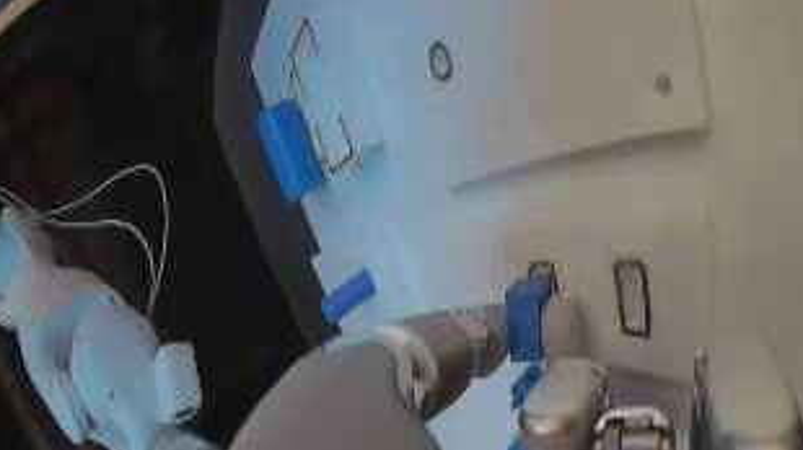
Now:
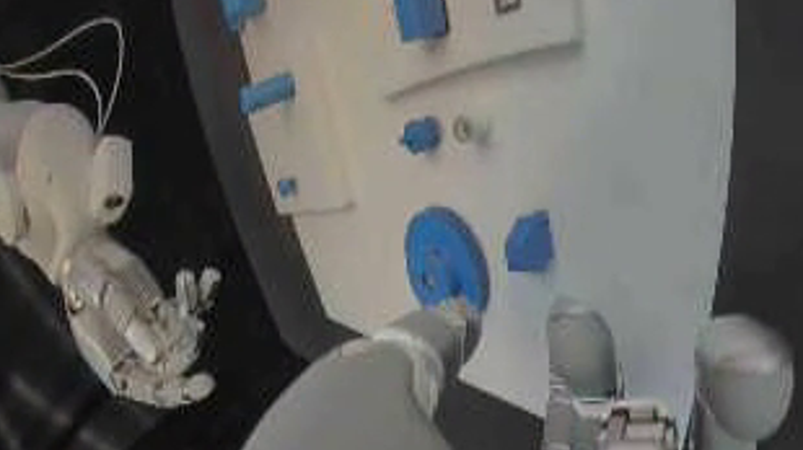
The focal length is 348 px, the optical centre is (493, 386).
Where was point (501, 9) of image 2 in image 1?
[626, 329]
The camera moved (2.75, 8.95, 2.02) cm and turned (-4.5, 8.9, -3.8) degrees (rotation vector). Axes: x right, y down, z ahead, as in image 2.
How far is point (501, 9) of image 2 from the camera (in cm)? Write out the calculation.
Same point in image 1: (626, 329)
Lens distortion: too large to triangulate
Depth ~ 10.2 cm
